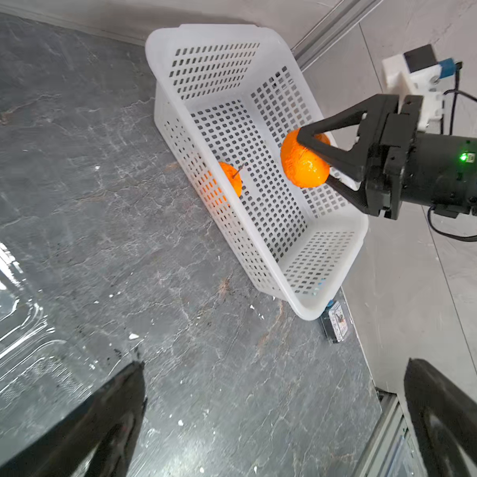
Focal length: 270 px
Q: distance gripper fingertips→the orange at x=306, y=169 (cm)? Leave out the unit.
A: 18.5
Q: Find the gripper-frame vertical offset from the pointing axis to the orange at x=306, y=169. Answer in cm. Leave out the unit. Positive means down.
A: -2.2
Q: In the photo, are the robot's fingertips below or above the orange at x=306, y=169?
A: below
